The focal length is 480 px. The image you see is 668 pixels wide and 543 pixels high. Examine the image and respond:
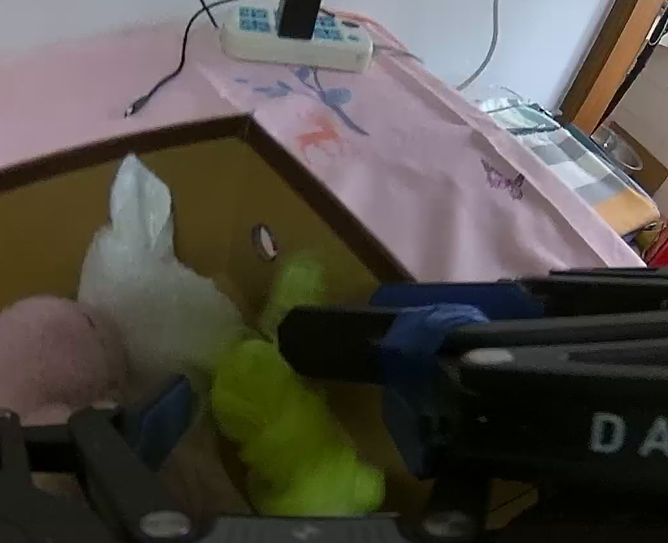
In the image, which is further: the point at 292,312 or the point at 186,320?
the point at 186,320

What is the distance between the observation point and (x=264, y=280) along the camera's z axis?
24.7 cm

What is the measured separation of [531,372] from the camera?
0.07 meters

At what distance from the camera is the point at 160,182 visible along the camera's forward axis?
0.20 m

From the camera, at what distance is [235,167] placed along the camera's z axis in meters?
0.22

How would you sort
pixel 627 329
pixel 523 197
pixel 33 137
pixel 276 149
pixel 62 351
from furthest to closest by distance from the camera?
pixel 523 197
pixel 33 137
pixel 276 149
pixel 62 351
pixel 627 329

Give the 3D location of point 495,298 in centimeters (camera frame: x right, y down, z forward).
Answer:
(4.9, 0.8, 14.0)

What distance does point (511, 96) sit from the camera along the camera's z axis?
37.12 inches

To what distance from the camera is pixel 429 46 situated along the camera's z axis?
0.79 meters

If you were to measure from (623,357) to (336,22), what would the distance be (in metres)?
0.55

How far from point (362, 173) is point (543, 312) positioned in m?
0.27

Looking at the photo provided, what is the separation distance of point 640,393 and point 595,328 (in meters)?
0.03

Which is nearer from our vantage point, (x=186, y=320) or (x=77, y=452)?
(x=77, y=452)

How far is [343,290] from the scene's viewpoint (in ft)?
0.65

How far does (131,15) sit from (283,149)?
1.260 ft

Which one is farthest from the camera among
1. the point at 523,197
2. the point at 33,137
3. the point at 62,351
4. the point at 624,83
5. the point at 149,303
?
the point at 624,83

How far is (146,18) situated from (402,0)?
0.40m

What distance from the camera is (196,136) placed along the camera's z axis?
7.95 inches

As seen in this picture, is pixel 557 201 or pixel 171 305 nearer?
pixel 171 305

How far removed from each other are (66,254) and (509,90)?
1013 millimetres

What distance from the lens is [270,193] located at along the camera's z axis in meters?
0.22

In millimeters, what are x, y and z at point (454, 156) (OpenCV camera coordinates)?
(117, -110, 447)

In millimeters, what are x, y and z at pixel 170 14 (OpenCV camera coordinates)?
(-183, -292, 470)
